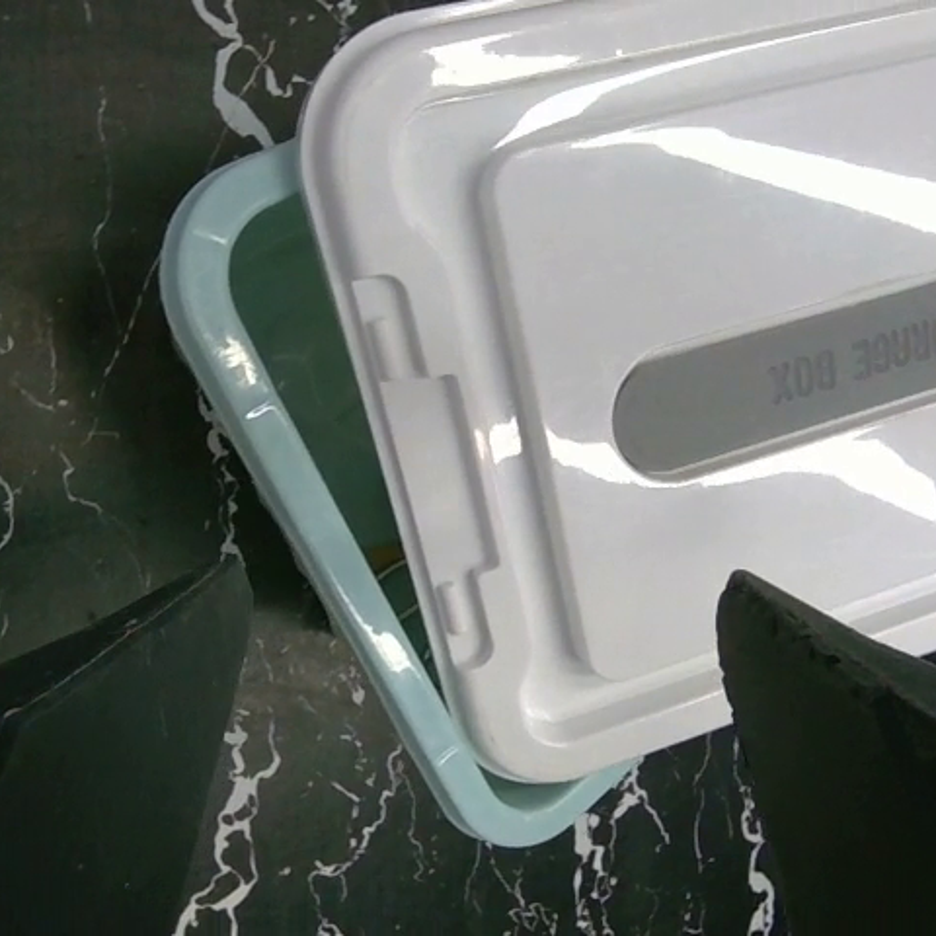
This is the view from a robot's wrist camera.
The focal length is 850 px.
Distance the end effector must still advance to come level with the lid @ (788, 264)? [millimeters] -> 103 millimeters
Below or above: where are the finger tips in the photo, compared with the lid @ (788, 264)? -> below
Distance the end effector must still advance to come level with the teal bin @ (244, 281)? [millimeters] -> 91 millimeters
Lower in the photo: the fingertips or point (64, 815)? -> point (64, 815)
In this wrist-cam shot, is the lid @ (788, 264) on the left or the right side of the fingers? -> right
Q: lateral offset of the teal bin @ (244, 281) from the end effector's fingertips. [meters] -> 0.059 meters left
